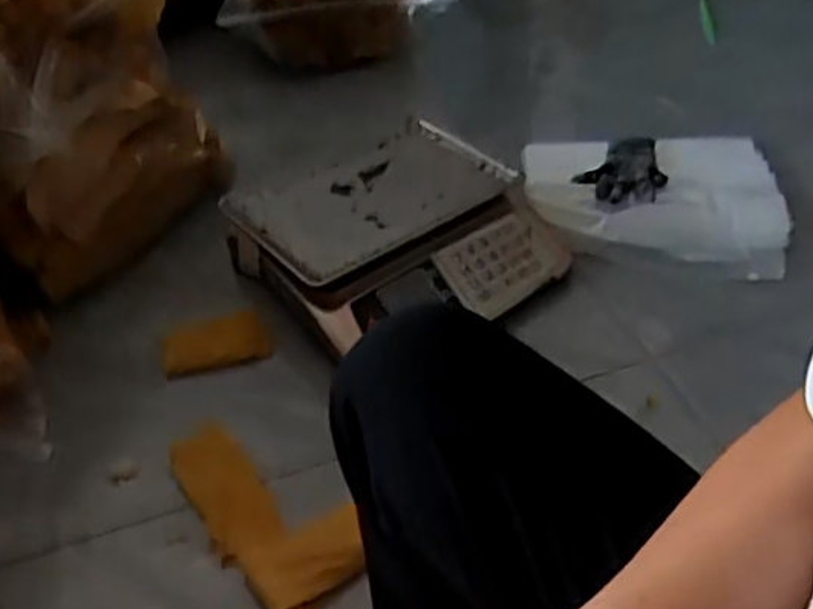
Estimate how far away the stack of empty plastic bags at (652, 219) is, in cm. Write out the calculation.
Opposite edges: (534, 209), (788, 209)
True size ≈ 34.4 cm
Size in pixels = 788 - 534 = 254 px
Focal length ≈ 890 px
Depth = focal length · true size / size in pixels = 890 · 34.4 / 254 = 120.5 cm
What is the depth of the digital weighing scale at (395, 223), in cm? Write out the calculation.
Opposite edges: (247, 277), (507, 166)
True size ≈ 36.4 cm
Size in pixels = √((507 - 247)² + (277 - 166)²) = 283 px
Depth = focal length · true size / size in pixels = 890 · 36.4 / 283 = 114.5 cm
